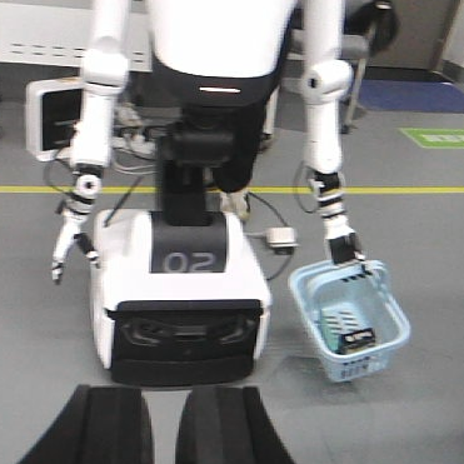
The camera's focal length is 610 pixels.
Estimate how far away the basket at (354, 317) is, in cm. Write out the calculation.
Physical size ≈ 30.2 cm
Edge pixels: (331, 262), (376, 370)
Apparent size = √((376 − 331)² + (370 − 262)²) = 117 px
Distance from the camera = focal length × physical size / apparent size = 610 × 30.2 / 117 = 157.5 cm
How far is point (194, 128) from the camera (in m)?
1.411
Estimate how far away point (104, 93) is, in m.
1.339
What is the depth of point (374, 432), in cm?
161.7
